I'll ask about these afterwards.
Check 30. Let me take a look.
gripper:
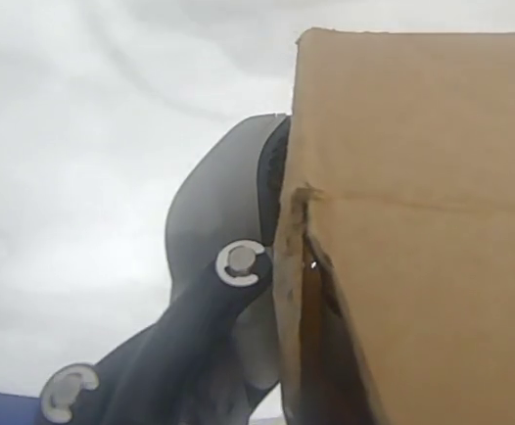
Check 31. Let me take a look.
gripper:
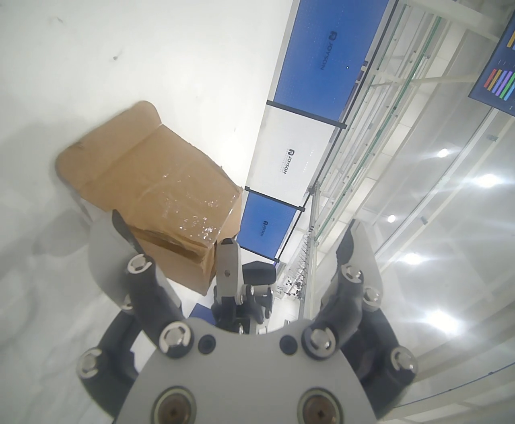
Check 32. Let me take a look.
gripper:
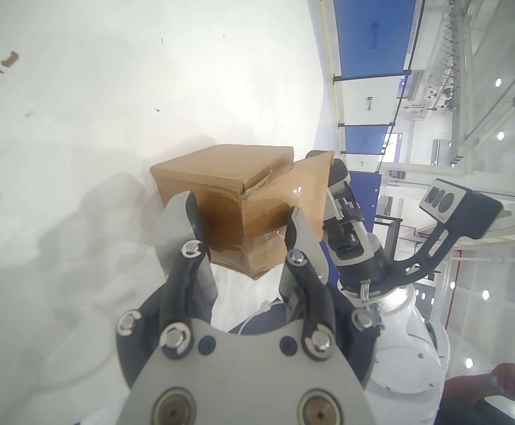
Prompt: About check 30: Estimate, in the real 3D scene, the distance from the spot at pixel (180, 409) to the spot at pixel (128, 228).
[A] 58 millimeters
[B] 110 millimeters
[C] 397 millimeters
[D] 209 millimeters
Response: [D] 209 millimeters

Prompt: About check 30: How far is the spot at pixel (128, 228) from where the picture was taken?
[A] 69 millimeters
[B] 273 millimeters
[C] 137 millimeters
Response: [B] 273 millimeters

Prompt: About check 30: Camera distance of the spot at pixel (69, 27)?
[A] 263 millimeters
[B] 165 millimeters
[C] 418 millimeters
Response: [B] 165 millimeters

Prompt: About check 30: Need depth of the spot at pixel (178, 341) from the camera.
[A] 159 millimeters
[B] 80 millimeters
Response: [B] 80 millimeters

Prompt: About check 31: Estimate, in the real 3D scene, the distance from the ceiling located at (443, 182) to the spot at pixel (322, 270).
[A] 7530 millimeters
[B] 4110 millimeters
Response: [B] 4110 millimeters

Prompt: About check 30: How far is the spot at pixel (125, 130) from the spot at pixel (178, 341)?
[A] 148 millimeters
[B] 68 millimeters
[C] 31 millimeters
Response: [A] 148 millimeters

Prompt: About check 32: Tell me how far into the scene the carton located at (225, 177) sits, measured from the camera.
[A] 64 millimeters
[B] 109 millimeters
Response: [B] 109 millimeters

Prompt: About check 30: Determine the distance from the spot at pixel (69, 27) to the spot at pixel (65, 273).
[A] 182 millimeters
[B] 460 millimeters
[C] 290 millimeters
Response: [A] 182 millimeters

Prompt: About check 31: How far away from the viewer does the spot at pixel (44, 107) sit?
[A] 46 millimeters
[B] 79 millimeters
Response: [B] 79 millimeters

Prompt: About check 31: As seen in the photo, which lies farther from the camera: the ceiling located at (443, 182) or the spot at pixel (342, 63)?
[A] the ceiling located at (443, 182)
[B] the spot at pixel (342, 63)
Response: [A] the ceiling located at (443, 182)

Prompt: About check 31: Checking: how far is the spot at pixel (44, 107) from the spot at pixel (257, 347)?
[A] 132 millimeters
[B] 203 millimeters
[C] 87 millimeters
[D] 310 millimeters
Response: [A] 132 millimeters

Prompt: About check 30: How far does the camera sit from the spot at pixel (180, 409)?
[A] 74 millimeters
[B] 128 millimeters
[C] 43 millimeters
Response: [A] 74 millimeters

